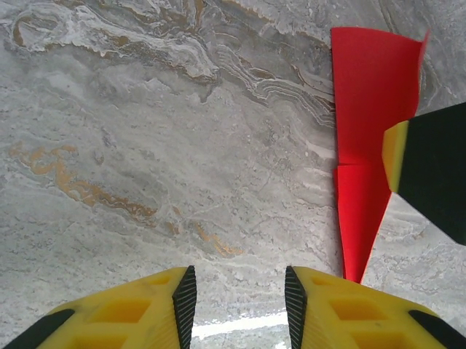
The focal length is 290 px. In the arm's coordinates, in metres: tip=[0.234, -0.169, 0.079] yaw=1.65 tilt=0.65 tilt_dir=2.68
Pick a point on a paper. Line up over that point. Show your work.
Paper: at (368, 94)
Going straight down, the gripper lands at: (196, 250)
Error right in the image: about 0.121 m
Error up in the image: about 0.102 m
Image right, in the arm's axes = (cos(yaw), sin(yaw)) = (cos(1.65), sin(1.65)) = (-0.079, 0.997)
Image up, in the arm's axes = (-sin(yaw), cos(yaw)) = (-0.997, -0.079)
Move = error right * image right + error up * image up = 0.121 * (-0.079, 0.997) + 0.102 * (-0.997, -0.079) = (-0.111, 0.113) m
Goal = tip + move = (0.234, -0.169) + (-0.111, 0.113) = (0.123, -0.056) m
Distance to move = sqrt((-0.111)^2 + 0.113^2) = 0.158 m
Already lined up (within 0.02 m)? 0.158 >= 0.02, so no
